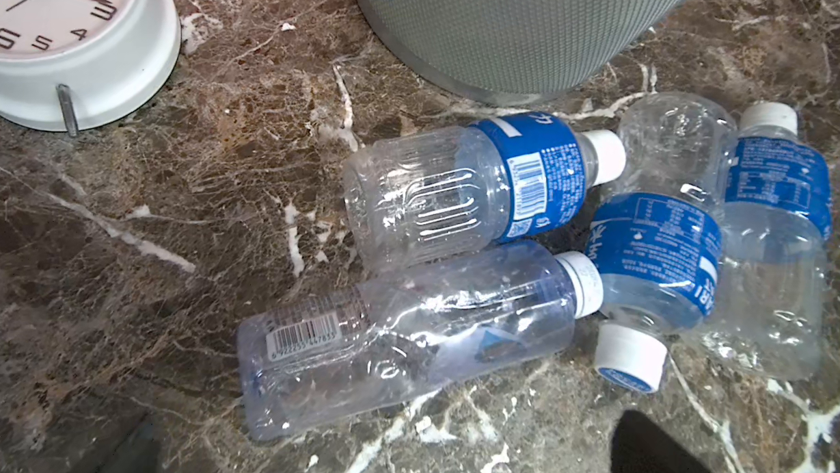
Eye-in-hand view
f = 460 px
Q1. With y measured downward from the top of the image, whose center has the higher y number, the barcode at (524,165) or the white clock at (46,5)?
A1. the barcode

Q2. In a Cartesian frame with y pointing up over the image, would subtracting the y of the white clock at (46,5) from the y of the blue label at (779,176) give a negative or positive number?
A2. negative

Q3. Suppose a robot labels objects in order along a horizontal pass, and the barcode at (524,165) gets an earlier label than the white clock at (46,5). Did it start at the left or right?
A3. right

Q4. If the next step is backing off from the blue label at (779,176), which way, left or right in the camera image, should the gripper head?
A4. left

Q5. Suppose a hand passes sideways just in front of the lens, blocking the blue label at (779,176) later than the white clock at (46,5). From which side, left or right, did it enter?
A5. left

